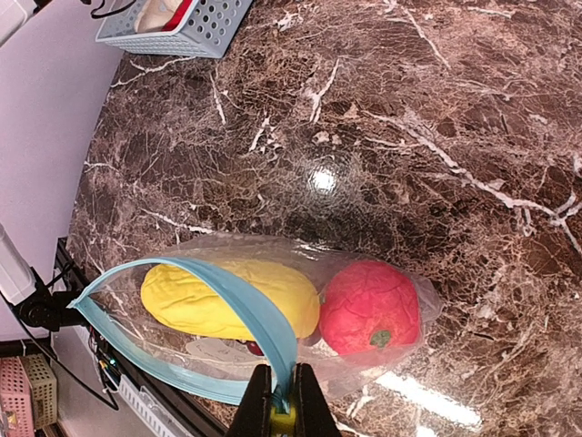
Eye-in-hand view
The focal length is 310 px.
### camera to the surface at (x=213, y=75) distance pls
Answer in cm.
35.8

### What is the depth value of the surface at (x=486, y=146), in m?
0.201

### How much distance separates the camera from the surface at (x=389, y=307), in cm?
15.4

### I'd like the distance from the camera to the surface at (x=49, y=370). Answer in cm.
58.8

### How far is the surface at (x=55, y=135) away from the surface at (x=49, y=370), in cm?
58.8

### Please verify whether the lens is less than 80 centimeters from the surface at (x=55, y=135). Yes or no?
yes

